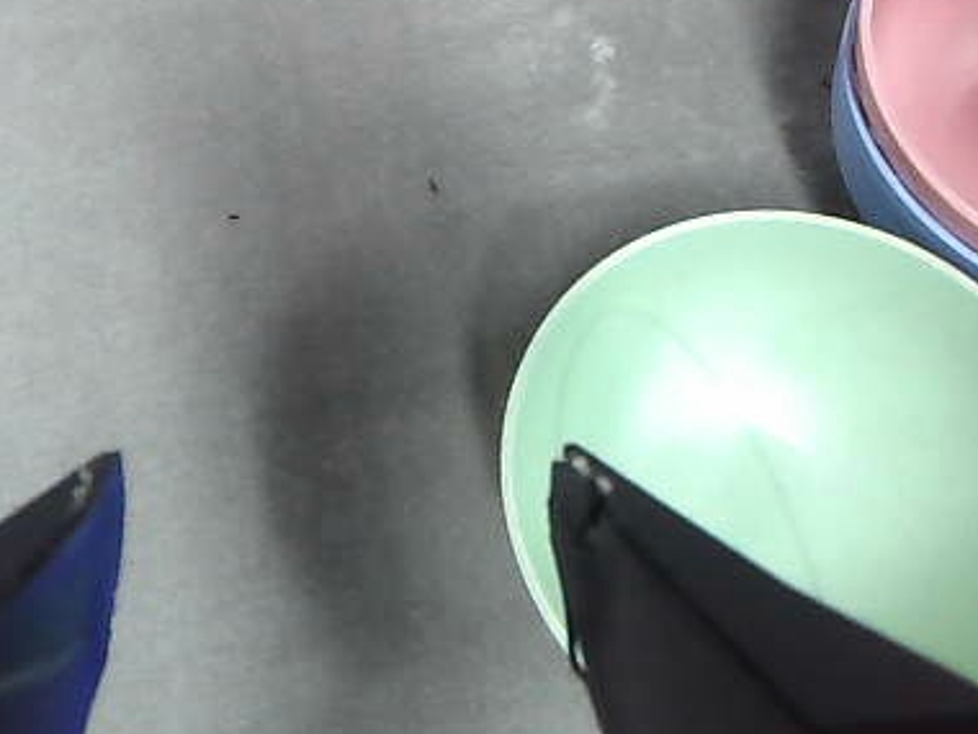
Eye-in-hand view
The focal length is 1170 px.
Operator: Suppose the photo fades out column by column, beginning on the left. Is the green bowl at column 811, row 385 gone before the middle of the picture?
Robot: no
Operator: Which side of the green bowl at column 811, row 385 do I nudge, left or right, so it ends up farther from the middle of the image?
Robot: left
